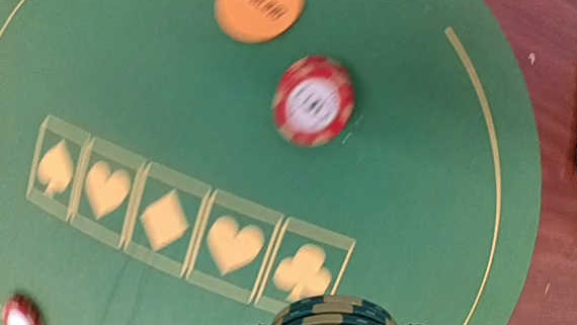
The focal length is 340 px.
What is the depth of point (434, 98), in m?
0.197
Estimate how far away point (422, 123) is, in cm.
19.7
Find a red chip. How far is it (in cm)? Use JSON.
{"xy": [314, 102], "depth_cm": 17.8}
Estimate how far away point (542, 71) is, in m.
0.205
